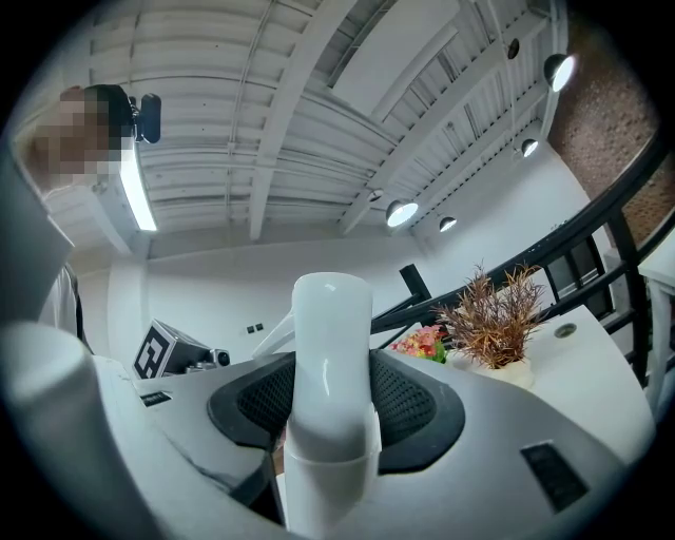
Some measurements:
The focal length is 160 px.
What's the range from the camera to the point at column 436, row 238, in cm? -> 636.5 centimeters
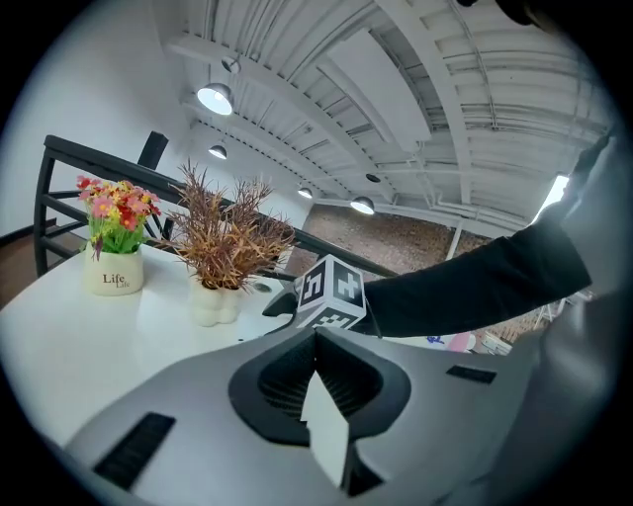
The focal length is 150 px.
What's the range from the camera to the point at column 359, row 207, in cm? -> 401.7 centimeters
